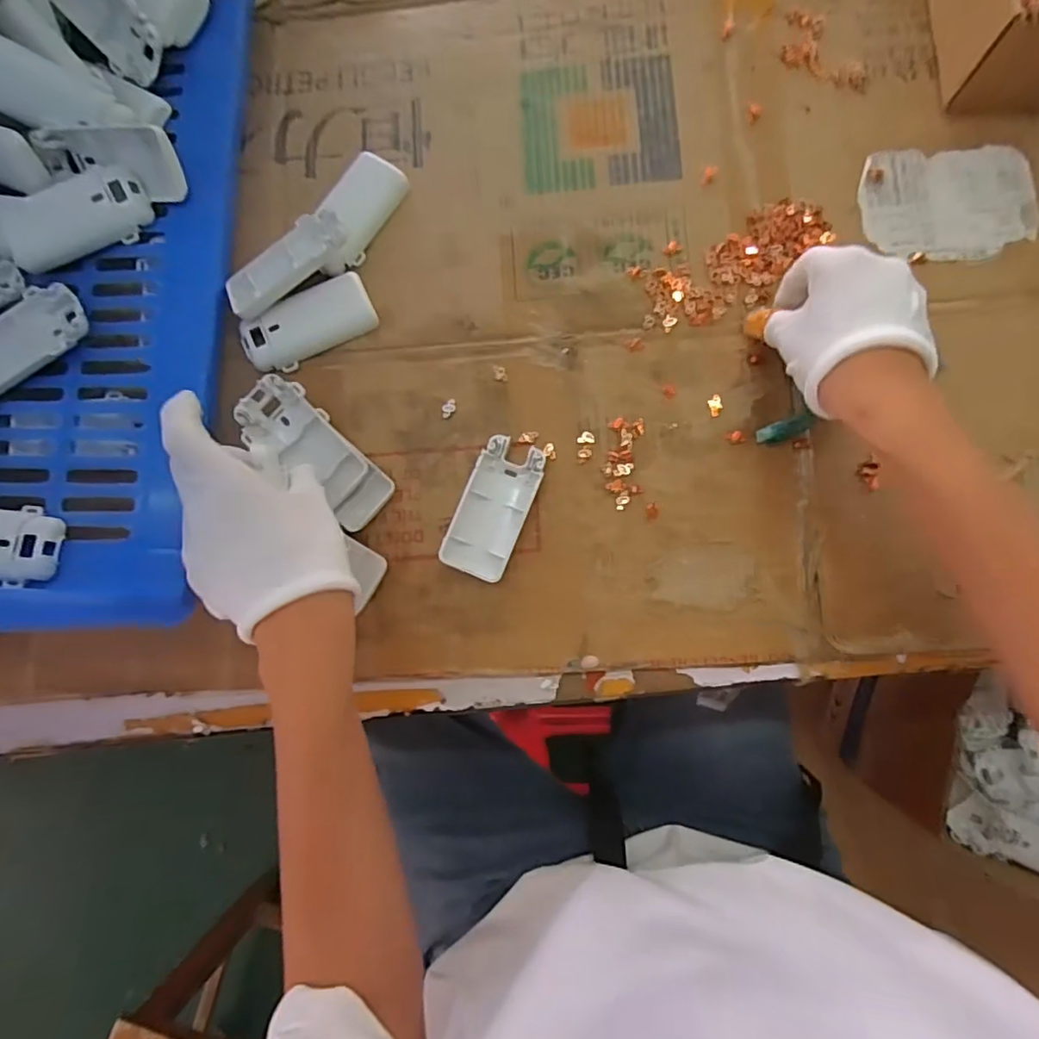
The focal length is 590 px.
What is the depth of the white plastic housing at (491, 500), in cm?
40.7
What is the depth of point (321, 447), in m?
0.39
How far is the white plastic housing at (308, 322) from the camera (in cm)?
42.9
